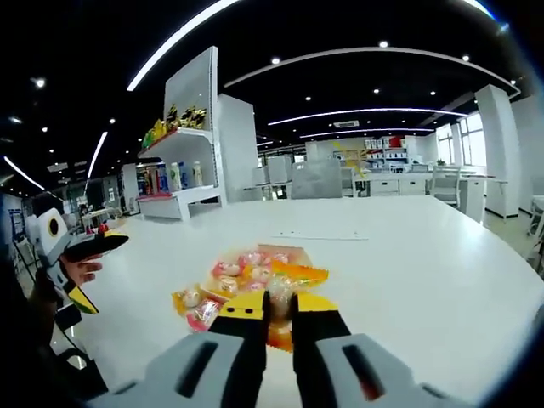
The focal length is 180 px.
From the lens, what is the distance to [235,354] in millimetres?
44

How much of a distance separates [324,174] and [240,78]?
2.474 meters

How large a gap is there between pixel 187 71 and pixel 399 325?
74.52 inches

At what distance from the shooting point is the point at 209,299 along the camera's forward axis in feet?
0.793

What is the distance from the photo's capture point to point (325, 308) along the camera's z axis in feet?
0.260

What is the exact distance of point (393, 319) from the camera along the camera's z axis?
0.556 ft

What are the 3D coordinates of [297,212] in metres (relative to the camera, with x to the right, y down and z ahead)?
(0.085, 0.032, 0.826)

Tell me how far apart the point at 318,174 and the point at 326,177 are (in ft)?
0.262

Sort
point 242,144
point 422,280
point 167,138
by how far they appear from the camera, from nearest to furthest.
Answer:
point 422,280 < point 167,138 < point 242,144

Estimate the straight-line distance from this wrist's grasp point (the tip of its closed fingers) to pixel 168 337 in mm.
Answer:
222

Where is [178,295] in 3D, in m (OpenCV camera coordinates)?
(-0.173, 0.155, 0.245)

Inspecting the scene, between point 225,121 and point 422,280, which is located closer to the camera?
point 422,280

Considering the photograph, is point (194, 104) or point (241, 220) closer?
point (241, 220)

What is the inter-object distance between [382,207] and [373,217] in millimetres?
159

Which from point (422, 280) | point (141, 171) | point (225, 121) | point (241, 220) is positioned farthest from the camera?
point (141, 171)

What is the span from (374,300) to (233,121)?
132.60 inches

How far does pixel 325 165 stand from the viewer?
58.46 inches

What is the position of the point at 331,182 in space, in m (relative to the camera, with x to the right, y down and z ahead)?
(0.444, -0.193, 1.465)

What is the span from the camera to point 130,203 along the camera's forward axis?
17.022ft

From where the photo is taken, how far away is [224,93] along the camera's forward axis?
2774mm

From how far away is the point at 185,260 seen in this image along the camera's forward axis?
0.433 metres

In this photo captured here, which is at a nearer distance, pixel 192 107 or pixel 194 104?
pixel 192 107

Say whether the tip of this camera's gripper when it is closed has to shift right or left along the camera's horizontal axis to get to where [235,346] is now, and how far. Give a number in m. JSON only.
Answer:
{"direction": "left", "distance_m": 0.027}

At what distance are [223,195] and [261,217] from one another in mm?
499

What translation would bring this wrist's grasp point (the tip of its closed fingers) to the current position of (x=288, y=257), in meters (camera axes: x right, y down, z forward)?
(0.008, 0.056, 0.240)

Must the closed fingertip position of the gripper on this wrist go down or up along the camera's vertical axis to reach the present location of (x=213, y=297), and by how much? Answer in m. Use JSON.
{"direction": "down", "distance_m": 0.088}

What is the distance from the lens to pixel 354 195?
7.216ft
